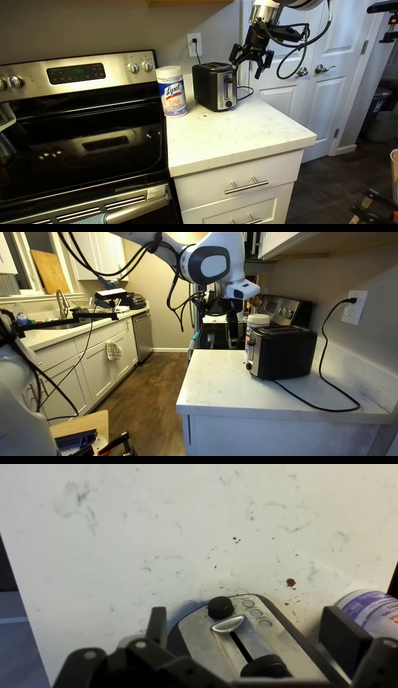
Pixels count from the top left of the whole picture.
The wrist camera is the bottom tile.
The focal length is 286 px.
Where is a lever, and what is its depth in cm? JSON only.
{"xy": [266, 666], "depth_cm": 21.5}
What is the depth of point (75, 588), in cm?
30.4
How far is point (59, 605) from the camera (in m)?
0.308
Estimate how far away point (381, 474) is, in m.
0.337
